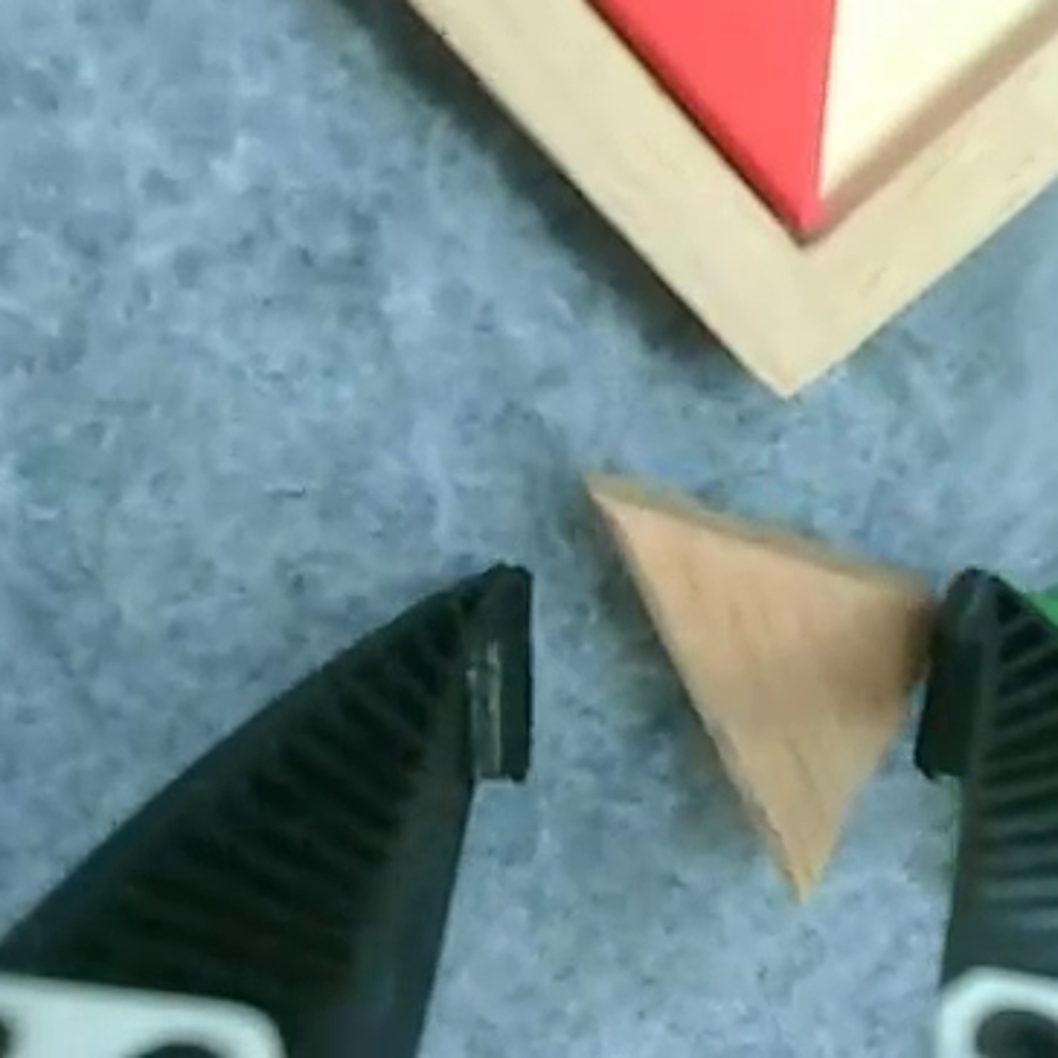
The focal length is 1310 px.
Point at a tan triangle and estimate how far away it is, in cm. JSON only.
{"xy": [797, 643], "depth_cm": 11.9}
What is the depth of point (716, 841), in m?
0.134
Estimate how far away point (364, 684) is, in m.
0.104
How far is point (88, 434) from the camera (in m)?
0.116
